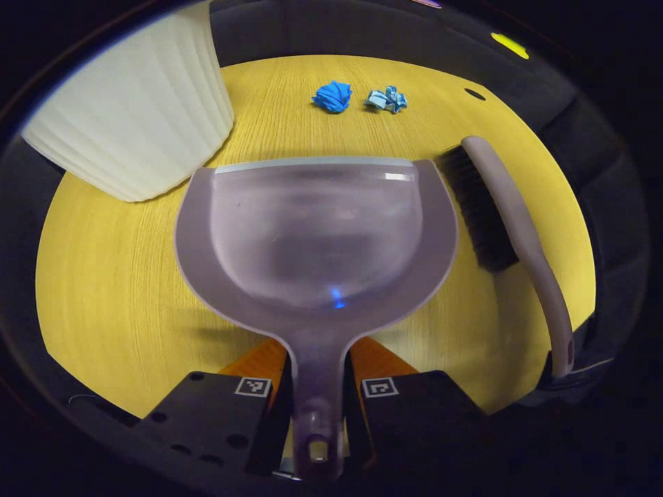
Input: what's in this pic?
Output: A wrist or gripper camera view of a gripper with a dustpan over a yellowish wood-grain table, with a brush, a white ribbed container and two crumpled blue pieces around it.
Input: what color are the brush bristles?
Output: Black or very dark
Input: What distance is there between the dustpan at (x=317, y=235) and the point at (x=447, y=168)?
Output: approximately 166 millimeters
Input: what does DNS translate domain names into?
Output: IP addresses
